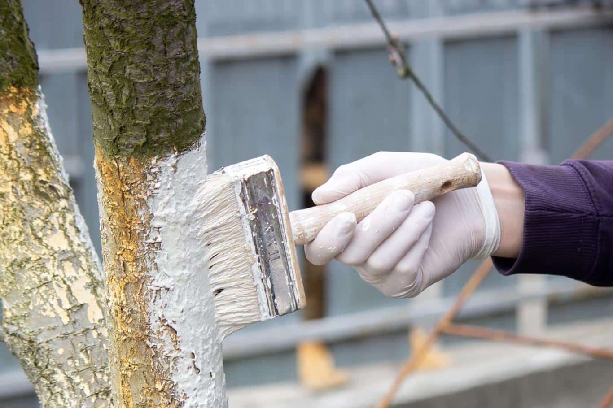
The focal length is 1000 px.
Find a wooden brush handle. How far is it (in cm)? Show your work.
Location: (381, 190)
Endpoints: (291, 225), (477, 164)
Size in pixels = sqrt((477 - 291)^2 + (225 - 164)^2) = 196 px
Real size: about 14.6 cm
Distance from the camera = focal length * real size / size in pixels = 1000 * 14.6 / 196 = 74.5 cm
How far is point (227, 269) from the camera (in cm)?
67.6
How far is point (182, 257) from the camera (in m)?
0.65
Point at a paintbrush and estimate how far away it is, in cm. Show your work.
Location: (278, 232)
Endpoints: (209, 266), (469, 153)
Size in pixels = sqrt((469 - 209)^2 + (266 - 153)^2) = 283 px
Real size: about 19.2 cm
Distance from the camera = focal length * real size / size in pixels = 1000 * 19.2 / 283 = 67.8 cm
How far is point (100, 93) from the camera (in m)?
0.62
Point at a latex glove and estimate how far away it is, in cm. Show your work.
Location: (404, 227)
Endpoints: (328, 223), (499, 232)
Size in pixels = sqrt((499 - 328)^2 + (232 - 223)^2) = 171 px
Real size: about 13.3 cm
Distance from the camera = focal length * real size / size in pixels = 1000 * 13.3 / 171 = 77.8 cm
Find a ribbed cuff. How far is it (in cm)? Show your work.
Location: (554, 223)
Endpoints: (549, 166), (558, 274)
Size in pixels = sqrt((558 - 549)^2 + (274 - 166)^2) = 108 px
Real size: about 8.6 cm
Distance from the camera = focal length * real size / size in pixels = 1000 * 8.6 / 108 = 79.6 cm
